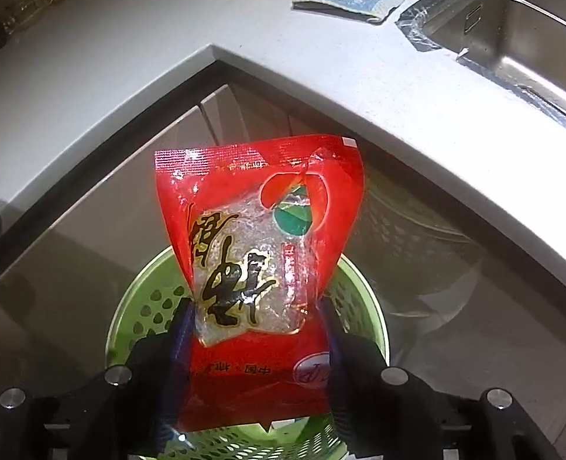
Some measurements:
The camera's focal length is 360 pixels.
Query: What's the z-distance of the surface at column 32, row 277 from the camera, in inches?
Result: Around 11.3in.
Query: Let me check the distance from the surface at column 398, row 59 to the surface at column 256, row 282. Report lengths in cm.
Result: Estimated: 20.3cm.
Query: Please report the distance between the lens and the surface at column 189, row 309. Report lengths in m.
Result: 0.110m, roughly.
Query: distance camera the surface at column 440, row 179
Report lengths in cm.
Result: It's about 19.0cm away.
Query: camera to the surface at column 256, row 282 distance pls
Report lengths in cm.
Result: I'd estimate 11.1cm.
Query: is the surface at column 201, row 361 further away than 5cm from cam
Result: yes
